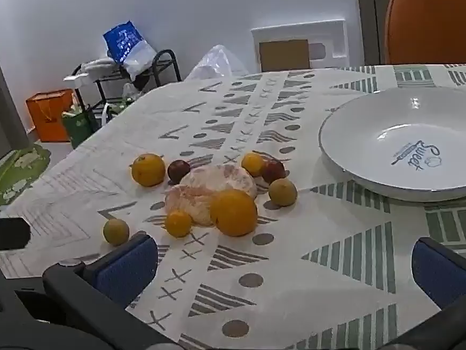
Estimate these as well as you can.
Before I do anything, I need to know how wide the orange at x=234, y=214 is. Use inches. Approximately 1.6 inches.
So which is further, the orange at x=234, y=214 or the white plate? The white plate is the farther one.
